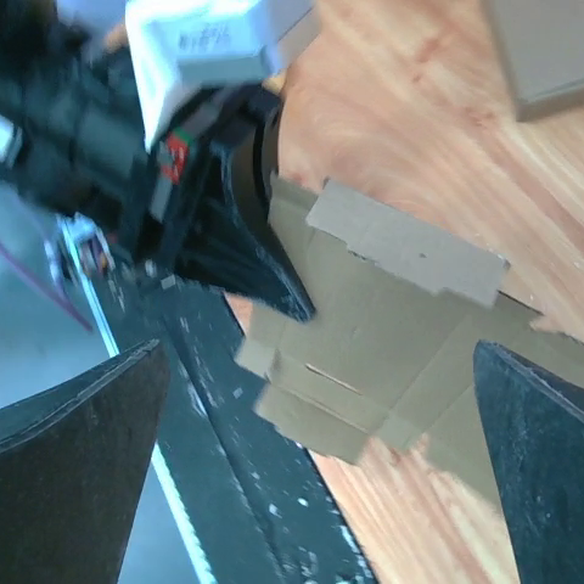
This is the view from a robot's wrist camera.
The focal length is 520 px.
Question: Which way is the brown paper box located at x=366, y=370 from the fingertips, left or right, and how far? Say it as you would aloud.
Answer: right by thirty-two millimetres

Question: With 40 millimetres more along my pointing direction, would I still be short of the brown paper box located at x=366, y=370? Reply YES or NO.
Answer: YES

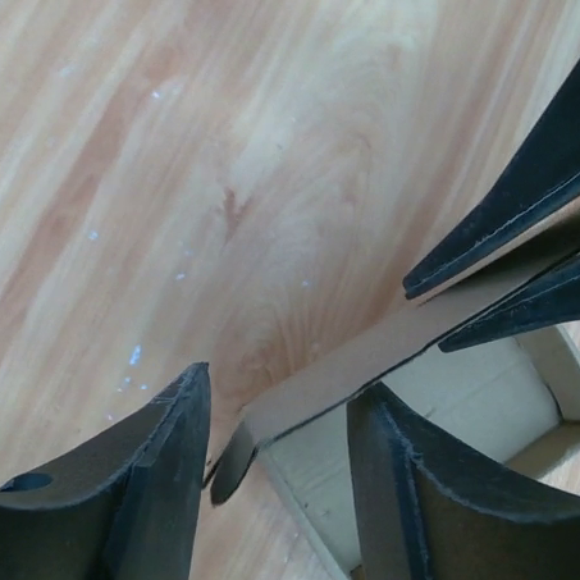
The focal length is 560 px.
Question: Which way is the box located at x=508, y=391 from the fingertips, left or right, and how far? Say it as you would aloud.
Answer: right by one hundred three millimetres

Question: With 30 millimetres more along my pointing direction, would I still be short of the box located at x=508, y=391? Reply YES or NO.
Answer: YES

